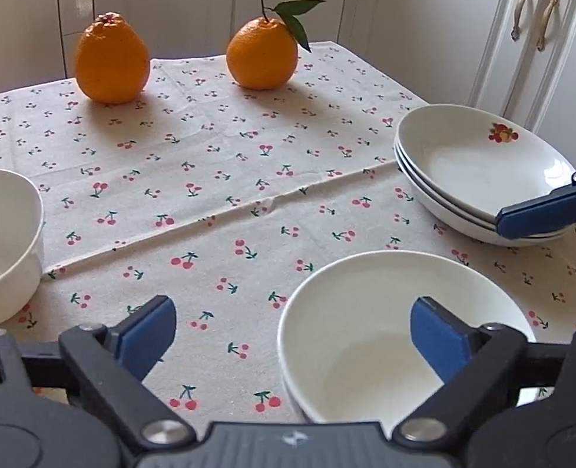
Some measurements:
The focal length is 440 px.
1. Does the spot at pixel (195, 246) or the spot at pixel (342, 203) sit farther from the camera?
the spot at pixel (342, 203)
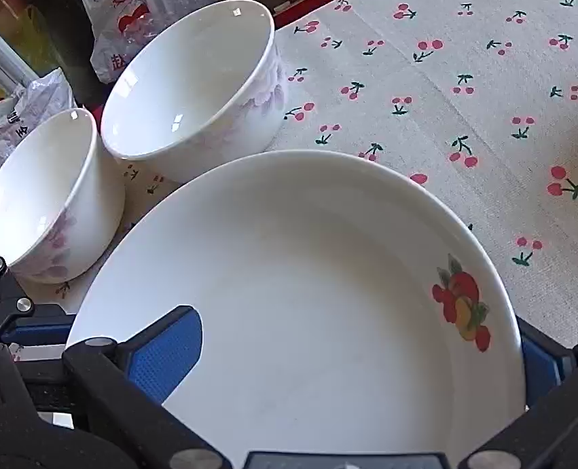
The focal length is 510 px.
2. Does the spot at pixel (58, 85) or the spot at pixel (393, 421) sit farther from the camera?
the spot at pixel (58, 85)
